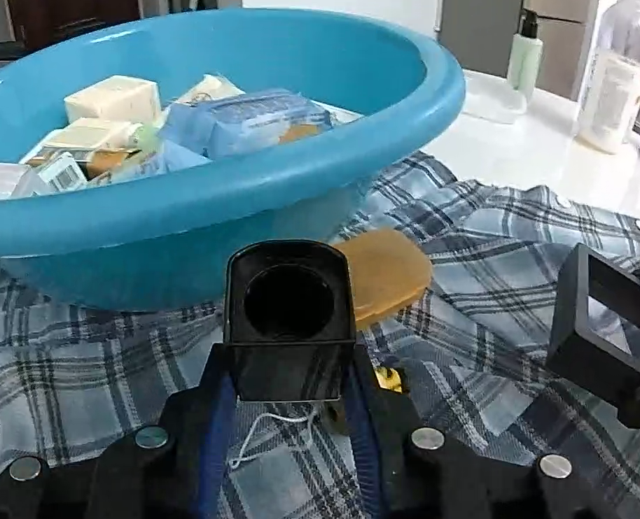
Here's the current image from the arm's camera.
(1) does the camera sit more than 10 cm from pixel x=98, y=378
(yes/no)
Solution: Yes
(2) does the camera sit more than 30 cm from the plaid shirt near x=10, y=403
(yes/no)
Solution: No
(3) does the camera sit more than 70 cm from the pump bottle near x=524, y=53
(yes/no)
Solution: No
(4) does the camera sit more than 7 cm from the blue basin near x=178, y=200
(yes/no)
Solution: Yes
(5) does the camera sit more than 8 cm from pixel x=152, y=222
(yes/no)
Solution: Yes
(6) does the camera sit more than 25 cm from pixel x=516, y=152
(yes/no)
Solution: Yes
